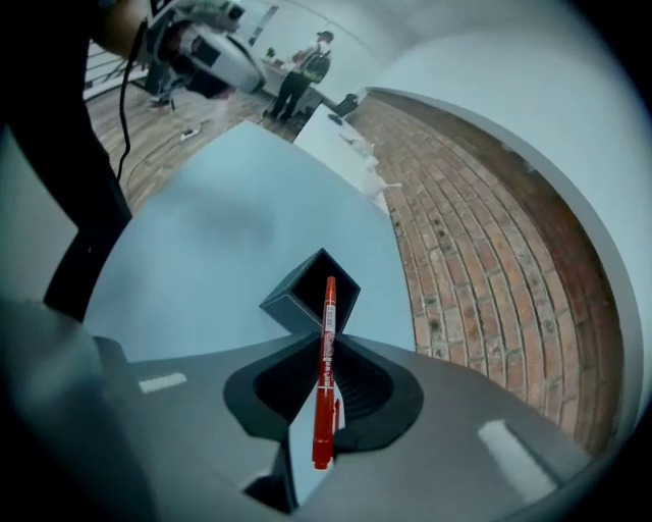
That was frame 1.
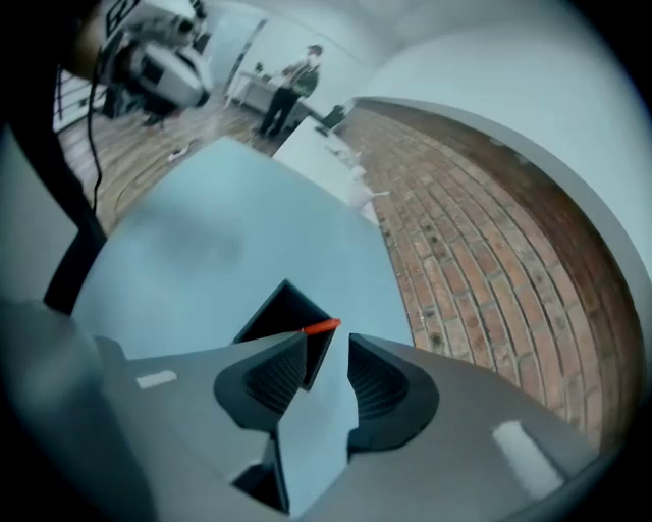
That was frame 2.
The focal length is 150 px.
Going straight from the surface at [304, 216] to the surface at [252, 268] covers 225 mm.
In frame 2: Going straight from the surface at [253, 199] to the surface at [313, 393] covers 420 mm.
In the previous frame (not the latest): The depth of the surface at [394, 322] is 431 mm.
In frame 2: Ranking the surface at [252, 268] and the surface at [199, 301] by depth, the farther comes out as the surface at [252, 268].
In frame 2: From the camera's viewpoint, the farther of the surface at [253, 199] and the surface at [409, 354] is the surface at [253, 199].
